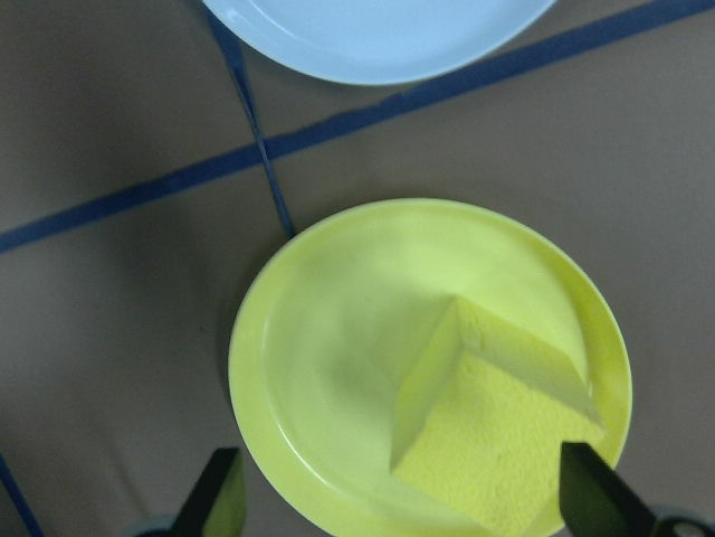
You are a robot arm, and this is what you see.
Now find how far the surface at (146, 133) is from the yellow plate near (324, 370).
about 15.1 cm

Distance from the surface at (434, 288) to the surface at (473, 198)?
about 4.6 cm

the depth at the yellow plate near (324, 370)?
about 27.1 cm

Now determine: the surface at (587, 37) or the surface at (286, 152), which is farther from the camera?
the surface at (286, 152)

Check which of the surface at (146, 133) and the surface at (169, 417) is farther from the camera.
the surface at (169, 417)

